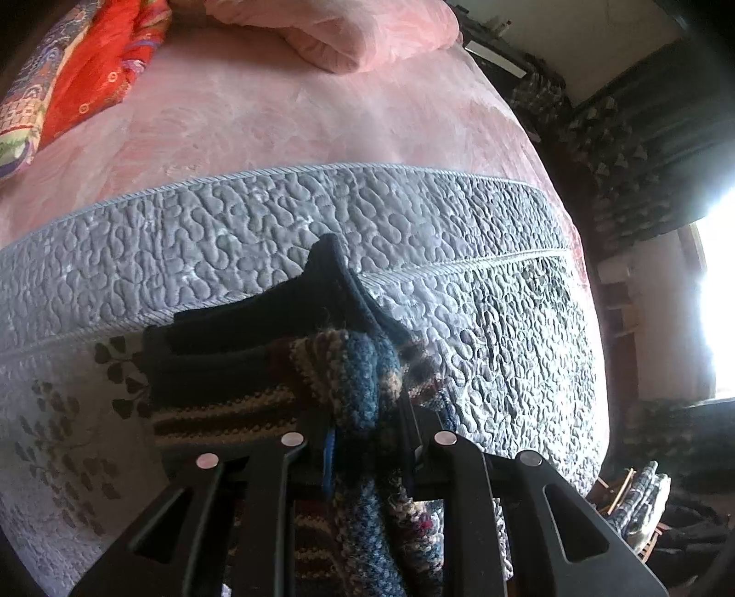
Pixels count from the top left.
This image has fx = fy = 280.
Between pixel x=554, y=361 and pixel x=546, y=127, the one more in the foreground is pixel x=554, y=361.
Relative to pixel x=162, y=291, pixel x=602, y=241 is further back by 119 cm.
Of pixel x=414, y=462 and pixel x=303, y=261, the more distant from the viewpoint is pixel x=303, y=261.
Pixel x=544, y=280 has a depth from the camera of 46 cm.
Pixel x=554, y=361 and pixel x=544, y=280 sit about 15 cm from each other.
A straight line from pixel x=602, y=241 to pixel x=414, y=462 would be 216 cm long.
